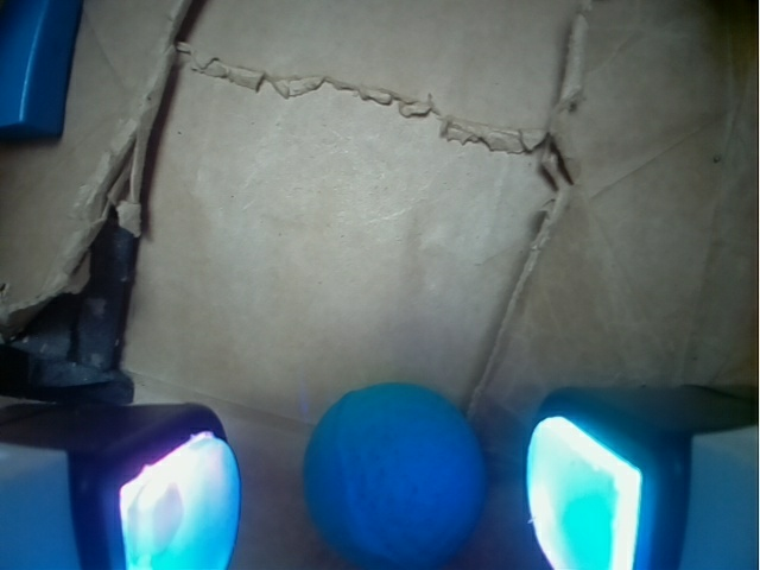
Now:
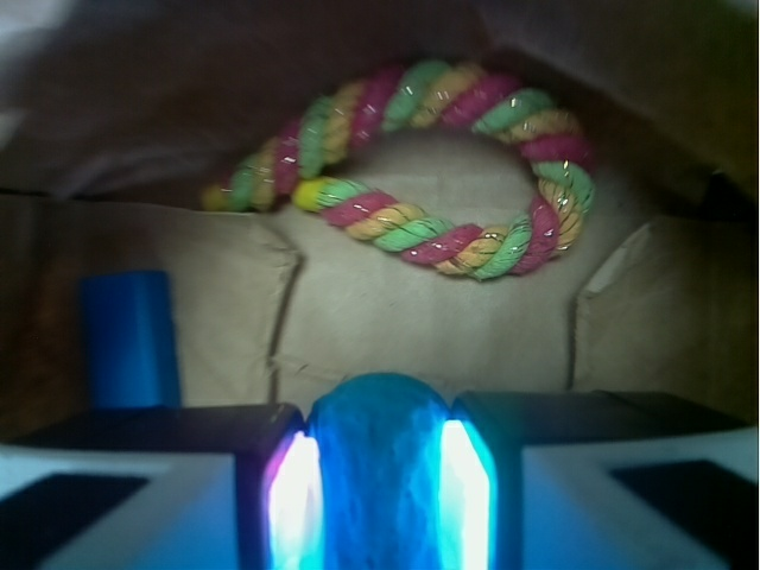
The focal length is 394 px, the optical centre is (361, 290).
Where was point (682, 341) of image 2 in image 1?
[695, 104]
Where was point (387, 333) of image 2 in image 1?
[330, 30]
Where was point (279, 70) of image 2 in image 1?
out of view
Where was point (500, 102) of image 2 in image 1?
out of view
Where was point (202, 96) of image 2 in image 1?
out of view
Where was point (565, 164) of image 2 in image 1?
out of view
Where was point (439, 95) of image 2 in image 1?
out of view
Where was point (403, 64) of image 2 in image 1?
out of view
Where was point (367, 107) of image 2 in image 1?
out of view
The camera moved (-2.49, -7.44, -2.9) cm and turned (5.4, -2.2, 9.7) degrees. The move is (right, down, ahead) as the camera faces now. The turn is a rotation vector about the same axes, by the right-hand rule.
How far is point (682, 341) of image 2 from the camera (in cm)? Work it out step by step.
Same point in image 1: (695, 104)
Lens distortion: too large to triangulate
Depth by eye ≈ 12.8 cm
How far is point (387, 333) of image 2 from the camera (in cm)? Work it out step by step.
Same point in image 1: (330, 30)
Lens distortion: too large to triangulate
Depth by eye ≈ 14.0 cm
